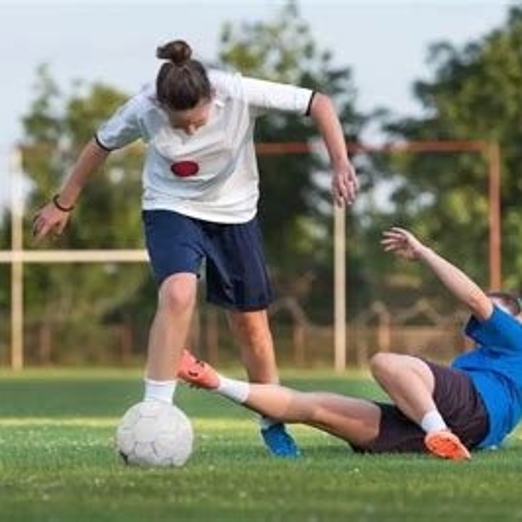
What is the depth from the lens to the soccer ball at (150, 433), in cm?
837.5
